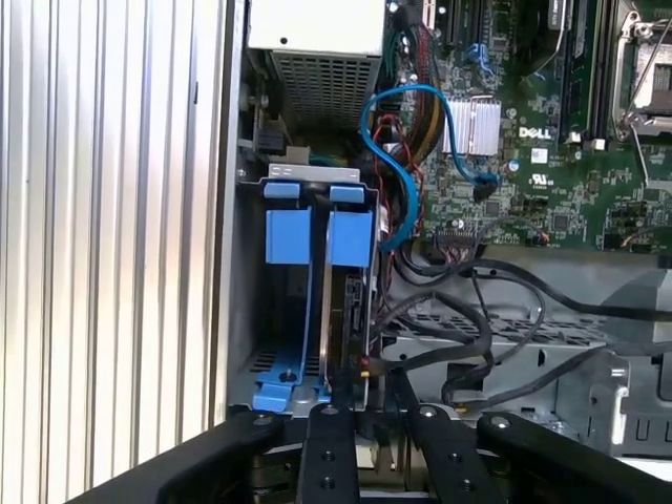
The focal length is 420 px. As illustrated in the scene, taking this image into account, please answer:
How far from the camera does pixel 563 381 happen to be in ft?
0.846

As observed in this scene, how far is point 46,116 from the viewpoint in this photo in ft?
1.137

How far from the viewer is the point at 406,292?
1.145ft

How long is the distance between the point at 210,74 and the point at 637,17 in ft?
1.148

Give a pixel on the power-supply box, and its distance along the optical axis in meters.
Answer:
(316,25), 0.188 meters

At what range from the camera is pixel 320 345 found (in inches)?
8.43

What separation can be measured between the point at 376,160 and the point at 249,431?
211mm

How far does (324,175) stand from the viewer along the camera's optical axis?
201 millimetres

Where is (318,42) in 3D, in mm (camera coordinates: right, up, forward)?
(-7, 98, 188)

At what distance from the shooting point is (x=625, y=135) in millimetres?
336

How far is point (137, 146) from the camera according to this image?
1.150 feet

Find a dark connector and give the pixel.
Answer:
(362, 365)

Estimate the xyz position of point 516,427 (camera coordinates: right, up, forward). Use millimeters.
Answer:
(42, -39, 95)

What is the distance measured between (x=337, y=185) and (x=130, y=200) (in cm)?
23.0

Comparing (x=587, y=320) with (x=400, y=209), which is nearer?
(x=400, y=209)

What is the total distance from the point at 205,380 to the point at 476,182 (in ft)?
0.929

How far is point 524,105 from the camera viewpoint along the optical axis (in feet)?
1.091

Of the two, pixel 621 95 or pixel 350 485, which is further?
pixel 621 95

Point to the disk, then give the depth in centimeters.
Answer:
(352,239), 20.2 centimeters

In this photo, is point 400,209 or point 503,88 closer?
point 400,209
